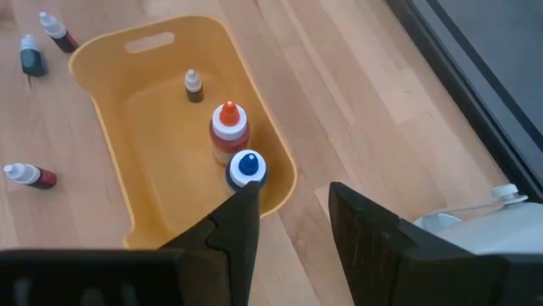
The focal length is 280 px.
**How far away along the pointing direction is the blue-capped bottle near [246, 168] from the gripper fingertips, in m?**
~0.094 m

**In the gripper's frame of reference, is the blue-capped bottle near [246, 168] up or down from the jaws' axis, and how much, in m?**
down 0.027 m

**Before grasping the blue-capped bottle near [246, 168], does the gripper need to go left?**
yes

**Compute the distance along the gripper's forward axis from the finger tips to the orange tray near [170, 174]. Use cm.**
~16.9 cm

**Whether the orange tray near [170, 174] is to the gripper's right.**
no

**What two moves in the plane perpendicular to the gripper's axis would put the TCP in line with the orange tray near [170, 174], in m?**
left 0.117 m, down 0.067 m

